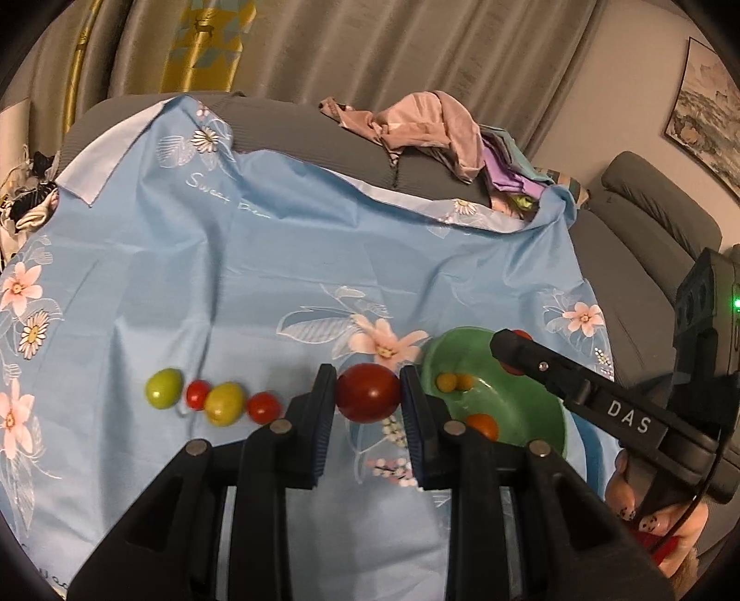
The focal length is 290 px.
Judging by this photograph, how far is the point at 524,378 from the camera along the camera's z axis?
331mm

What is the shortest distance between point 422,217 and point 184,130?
0.51 meters

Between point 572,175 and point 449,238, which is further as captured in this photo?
point 572,175

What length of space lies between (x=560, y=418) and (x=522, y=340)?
0.758 ft

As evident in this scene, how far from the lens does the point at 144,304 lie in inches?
9.43

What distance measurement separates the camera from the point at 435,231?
61.1 cm

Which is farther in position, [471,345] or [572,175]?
[572,175]

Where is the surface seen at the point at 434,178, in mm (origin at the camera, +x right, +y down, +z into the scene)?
(141, -278, 581)

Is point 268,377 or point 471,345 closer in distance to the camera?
point 268,377

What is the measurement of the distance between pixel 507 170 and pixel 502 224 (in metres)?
0.14

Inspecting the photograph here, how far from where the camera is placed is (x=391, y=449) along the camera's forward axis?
0.23 metres

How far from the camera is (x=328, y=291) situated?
15.51 inches

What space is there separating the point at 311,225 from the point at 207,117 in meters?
0.29

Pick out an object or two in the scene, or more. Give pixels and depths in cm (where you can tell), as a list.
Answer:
- curtains (416, 56)
- red tomato (368, 393): 10.7 cm
- blue sheet (287, 259): 41.7 cm

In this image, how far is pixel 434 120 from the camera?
51.9 centimetres

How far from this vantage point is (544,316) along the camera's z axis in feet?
1.89

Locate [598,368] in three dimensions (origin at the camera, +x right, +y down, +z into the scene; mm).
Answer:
(471, 136, 437)

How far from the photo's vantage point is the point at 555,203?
1.947 ft
